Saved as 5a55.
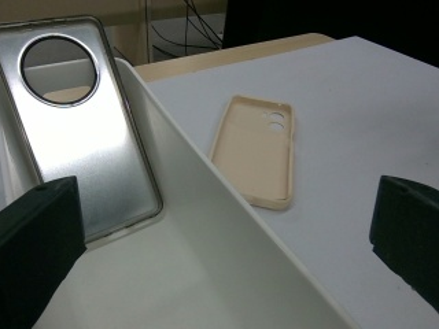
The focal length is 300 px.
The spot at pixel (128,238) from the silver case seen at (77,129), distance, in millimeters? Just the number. 92
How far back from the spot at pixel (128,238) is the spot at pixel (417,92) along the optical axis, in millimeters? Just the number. 239
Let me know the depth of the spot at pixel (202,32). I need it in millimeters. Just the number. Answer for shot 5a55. 1984
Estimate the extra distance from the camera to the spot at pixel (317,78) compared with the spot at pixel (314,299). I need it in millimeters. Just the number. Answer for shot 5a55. 352
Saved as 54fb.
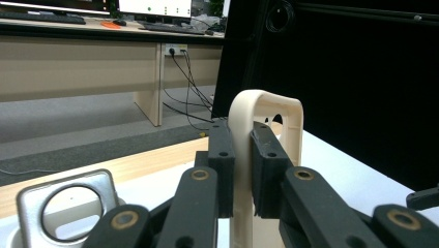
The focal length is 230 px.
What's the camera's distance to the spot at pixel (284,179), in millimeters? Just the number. 73
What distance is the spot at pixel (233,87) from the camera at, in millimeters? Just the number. 1598
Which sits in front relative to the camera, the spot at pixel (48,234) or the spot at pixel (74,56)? spot at pixel (48,234)
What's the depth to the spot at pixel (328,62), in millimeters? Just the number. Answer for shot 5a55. 517
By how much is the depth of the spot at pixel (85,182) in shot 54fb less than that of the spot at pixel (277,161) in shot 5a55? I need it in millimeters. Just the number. 82
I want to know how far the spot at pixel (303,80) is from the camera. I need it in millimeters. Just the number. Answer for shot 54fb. 1259
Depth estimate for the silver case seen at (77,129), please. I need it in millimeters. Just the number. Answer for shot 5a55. 219
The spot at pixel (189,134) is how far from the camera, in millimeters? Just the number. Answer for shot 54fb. 1835
